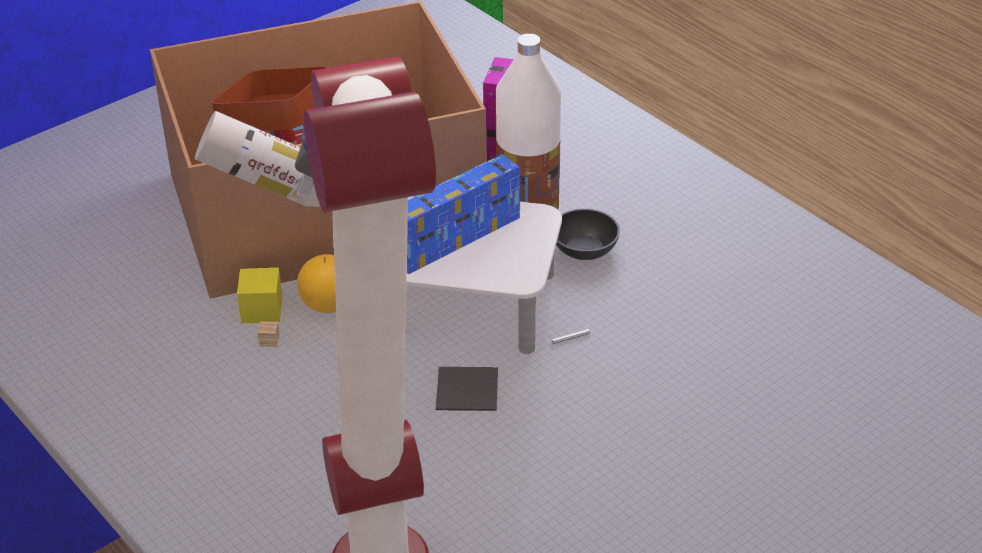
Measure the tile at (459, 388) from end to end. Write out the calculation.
Real span ≈ 7.6 cm
Endpoints: (437, 388), (497, 389)
Span in the image = √((497 − 437)² + (389 − 388)²) = 60 px
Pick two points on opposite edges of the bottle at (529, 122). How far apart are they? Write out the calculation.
Real span ≈ 8.6 cm
Endpoints: (496, 122), (560, 122)
Span in the image = 560 − 496 = 64 px
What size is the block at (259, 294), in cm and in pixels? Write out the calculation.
Real span ≈ 7.0 cm
Endpoints: (258, 268), (260, 320)
Span in the image = √((260 − 258)² + (320 − 268)²) = 52 px
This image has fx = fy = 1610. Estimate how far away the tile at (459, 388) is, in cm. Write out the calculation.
Depth = focal length × real span ÷ span in the image = 1610 × 7.6 ÷ 60 = 203.9 cm
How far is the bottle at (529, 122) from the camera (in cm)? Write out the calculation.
Depth = focal length × real span ÷ span in the image = 1610 × 8.6 ÷ 64 = 216.3 cm
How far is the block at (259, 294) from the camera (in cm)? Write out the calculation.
Depth = focal length × real span ÷ span in the image = 1610 × 7.0 ÷ 52 = 216.7 cm
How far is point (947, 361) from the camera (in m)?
2.086
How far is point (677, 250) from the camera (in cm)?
226.6
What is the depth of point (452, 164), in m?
2.190
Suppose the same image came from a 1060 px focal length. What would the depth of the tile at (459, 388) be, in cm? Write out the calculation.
Depth = focal length × real span ÷ span in the image = 1060 × 7.6 ÷ 60 = 134.3 cm
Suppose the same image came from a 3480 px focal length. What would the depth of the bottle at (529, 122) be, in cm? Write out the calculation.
Depth = focal length × real span ÷ span in the image = 3480 × 8.6 ÷ 64 = 467.6 cm
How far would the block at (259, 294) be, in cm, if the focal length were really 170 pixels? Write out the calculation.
Depth = focal length × real span ÷ span in the image = 170 × 7.0 ÷ 52 = 22.9 cm
